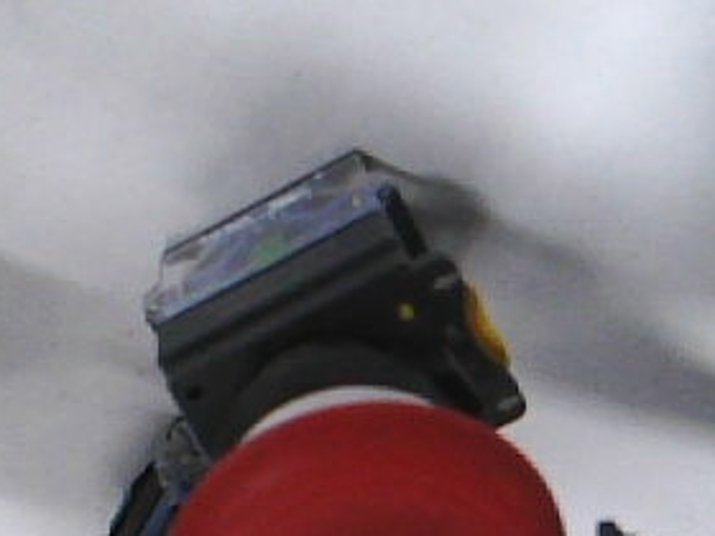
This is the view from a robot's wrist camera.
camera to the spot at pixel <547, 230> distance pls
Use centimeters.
Maybe 18.8 cm.
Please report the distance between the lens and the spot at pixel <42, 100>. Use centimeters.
17.1 cm from the camera.
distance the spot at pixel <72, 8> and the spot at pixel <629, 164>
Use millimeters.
Around 81 mm.
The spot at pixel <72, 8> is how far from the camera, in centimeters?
16.7 cm.
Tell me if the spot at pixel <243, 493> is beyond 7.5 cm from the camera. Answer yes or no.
Yes.
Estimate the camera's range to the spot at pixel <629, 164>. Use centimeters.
That's 18.5 cm.
